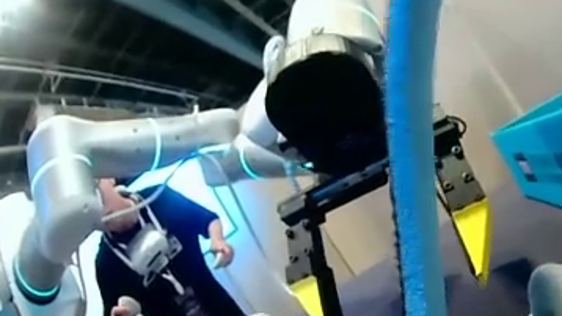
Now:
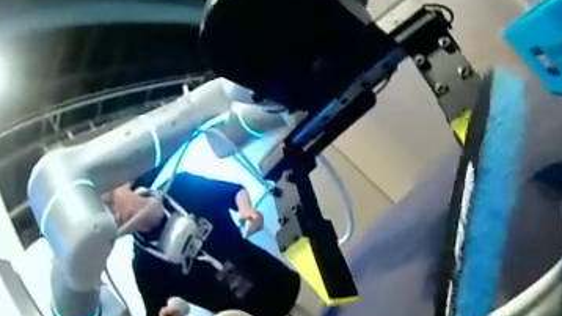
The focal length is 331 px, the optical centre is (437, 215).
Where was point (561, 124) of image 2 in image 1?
[529, 227]
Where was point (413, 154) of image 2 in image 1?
[382, 231]
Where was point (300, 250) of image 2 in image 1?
[307, 286]
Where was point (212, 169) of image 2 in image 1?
[195, 192]
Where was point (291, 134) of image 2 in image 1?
[312, 189]
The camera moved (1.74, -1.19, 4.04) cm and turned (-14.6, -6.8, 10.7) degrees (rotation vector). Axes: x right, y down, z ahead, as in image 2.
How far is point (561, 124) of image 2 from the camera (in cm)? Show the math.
In image 1: (529, 227)
Lens distortion: too large to triangulate
Depth ≈ 41.8 cm
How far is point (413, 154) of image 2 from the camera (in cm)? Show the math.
In image 1: (382, 231)
Lens distortion: small
Corrected for the turn = (382, 231) rotated by (14.6, 6.8, -10.7) degrees = (417, 153)
Shift in x = 417 - 413 = 4 px, too small to triangulate
Depth ≈ 175.7 cm
